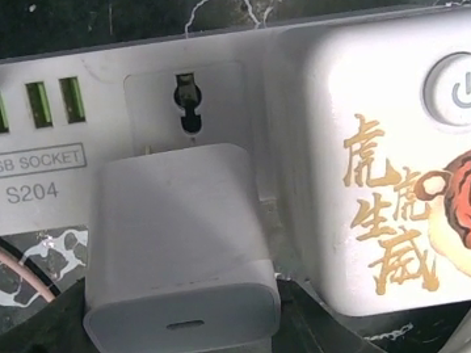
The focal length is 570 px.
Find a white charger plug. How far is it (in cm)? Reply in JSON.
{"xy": [181, 297], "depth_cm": 11.6}
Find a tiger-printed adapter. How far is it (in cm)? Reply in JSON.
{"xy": [433, 104], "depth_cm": 10.0}
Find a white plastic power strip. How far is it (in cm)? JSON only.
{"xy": [89, 108], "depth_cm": 15.8}
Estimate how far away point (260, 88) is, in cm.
15.7
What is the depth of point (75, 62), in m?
0.153
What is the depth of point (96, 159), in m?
0.163
